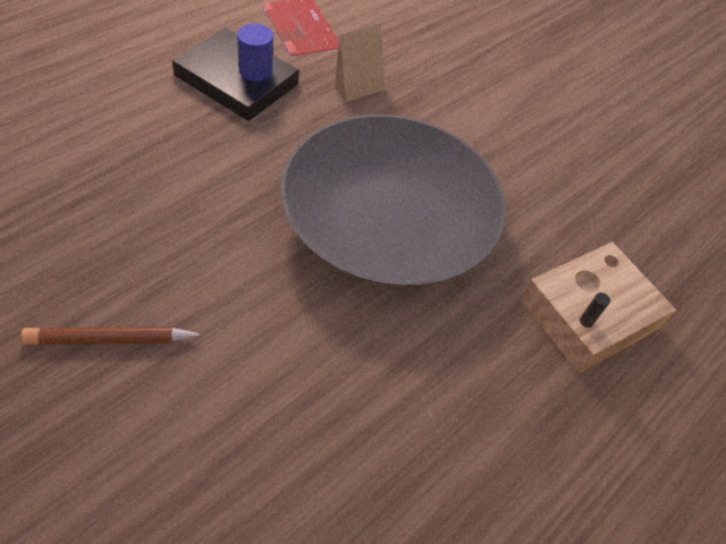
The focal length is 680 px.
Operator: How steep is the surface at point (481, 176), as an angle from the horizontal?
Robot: About 54°.
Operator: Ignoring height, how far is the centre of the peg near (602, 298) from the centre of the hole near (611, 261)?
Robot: About 62 millimetres.
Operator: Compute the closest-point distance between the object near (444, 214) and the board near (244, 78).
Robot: About 73 millimetres.
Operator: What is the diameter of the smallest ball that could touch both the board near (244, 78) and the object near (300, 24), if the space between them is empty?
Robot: About 27 millimetres.
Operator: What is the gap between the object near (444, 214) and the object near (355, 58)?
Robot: About 66 millimetres.
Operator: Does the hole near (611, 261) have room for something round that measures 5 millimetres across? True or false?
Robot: True.
